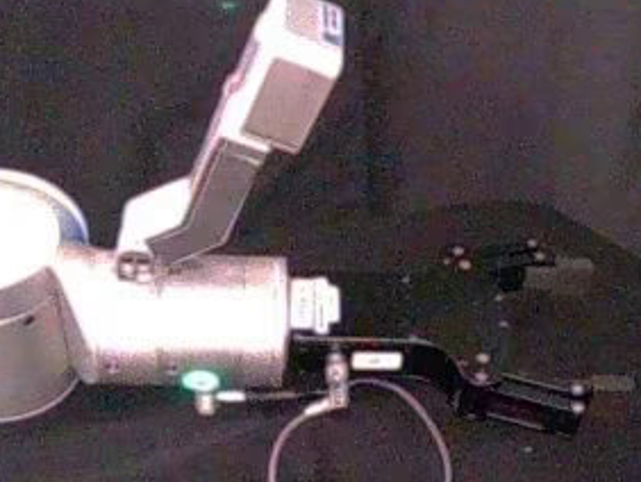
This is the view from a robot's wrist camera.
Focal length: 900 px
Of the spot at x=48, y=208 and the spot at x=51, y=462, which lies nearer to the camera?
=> The spot at x=48, y=208, by the look of it.
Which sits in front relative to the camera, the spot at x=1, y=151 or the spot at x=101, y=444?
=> The spot at x=101, y=444 is closer to the camera.
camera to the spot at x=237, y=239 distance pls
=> Roughly 82.3 centimeters from the viewpoint.
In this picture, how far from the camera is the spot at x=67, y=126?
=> Its depth is about 77.2 centimeters.
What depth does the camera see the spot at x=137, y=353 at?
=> Depth: 37.5 centimeters.
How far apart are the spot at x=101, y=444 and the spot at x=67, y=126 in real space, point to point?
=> It comes to 33.7 centimeters.
